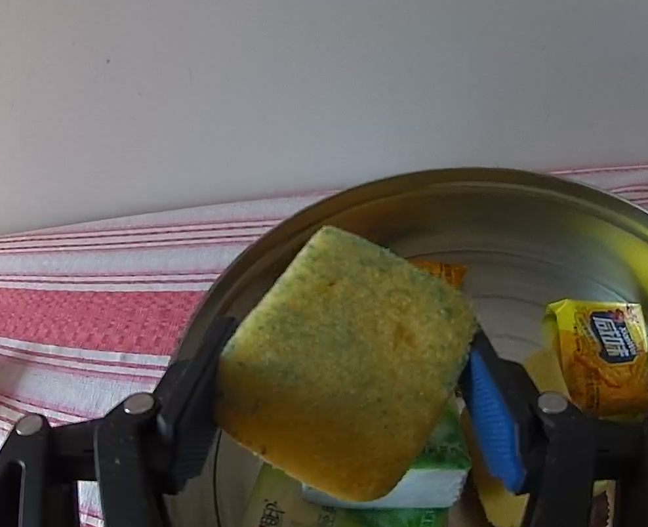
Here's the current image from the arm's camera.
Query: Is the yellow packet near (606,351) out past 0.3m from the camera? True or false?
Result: False.
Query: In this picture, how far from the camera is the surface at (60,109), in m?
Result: Approximately 0.267m.
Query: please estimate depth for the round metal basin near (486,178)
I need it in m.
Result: The camera is 0.211m from the round metal basin near (486,178).
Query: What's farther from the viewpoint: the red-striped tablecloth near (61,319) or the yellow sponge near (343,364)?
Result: The red-striped tablecloth is further.
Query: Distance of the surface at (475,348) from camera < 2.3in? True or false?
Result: False.
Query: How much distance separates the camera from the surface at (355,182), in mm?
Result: I'd say 330mm.
